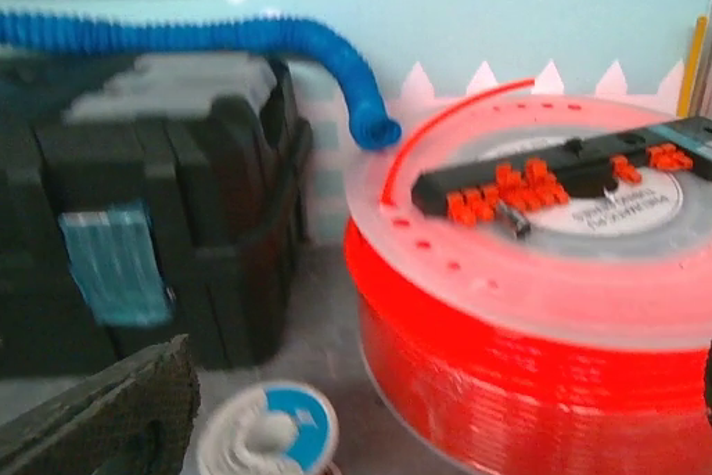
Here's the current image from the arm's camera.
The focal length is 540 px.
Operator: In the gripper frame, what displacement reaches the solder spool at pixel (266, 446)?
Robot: 0.082 metres to the left, then 0.156 metres down, then 0.099 metres forward.
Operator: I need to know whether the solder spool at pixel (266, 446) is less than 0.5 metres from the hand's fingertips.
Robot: Yes.
